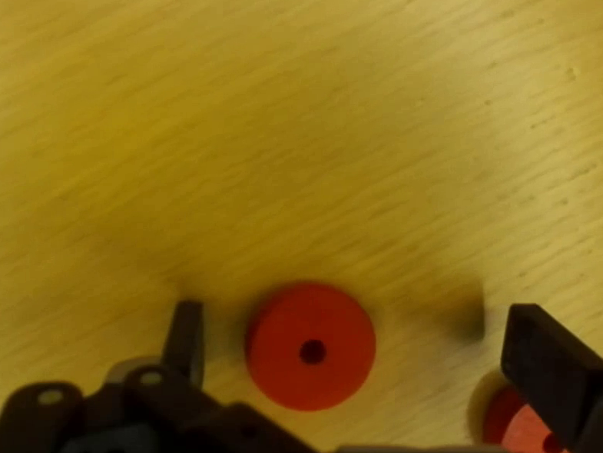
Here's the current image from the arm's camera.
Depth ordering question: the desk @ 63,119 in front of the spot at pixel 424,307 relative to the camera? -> Yes
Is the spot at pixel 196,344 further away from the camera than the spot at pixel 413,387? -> No
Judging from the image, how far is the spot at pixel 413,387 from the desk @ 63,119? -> About 128 millimetres
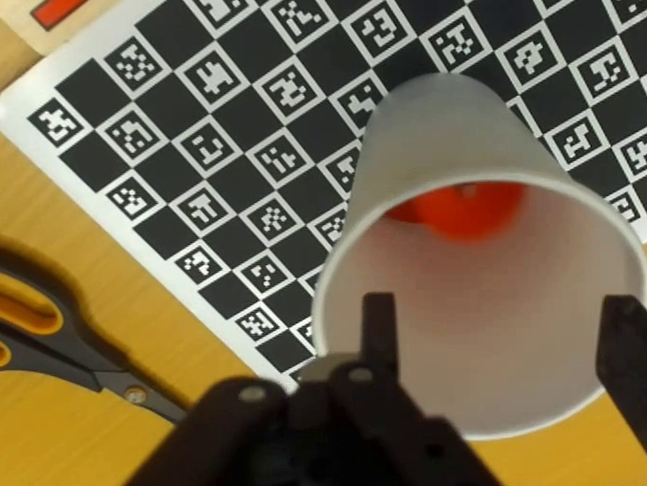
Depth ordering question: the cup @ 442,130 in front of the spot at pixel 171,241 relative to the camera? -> Yes
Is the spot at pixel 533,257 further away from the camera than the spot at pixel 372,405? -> Yes
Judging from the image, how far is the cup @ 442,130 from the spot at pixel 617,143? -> About 111 millimetres
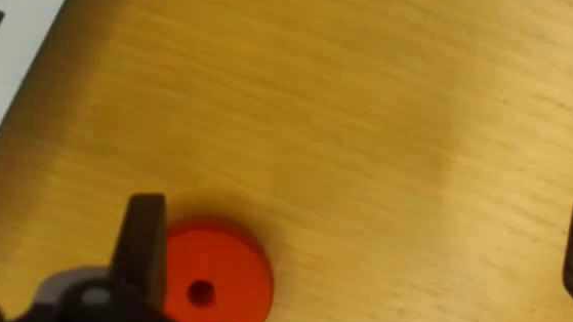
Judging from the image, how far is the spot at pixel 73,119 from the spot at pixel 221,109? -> About 38 millimetres
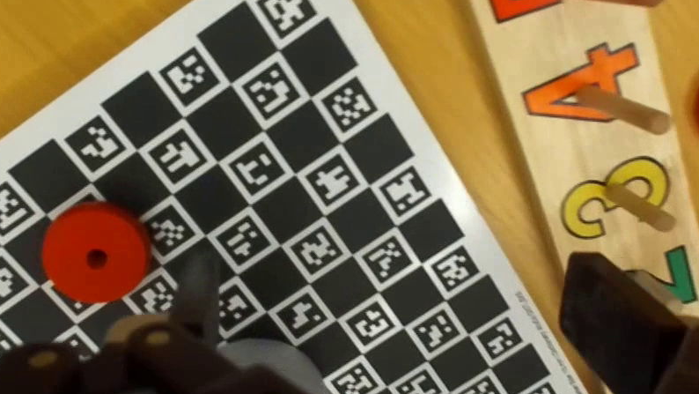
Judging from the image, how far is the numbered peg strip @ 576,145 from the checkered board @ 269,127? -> About 112 millimetres
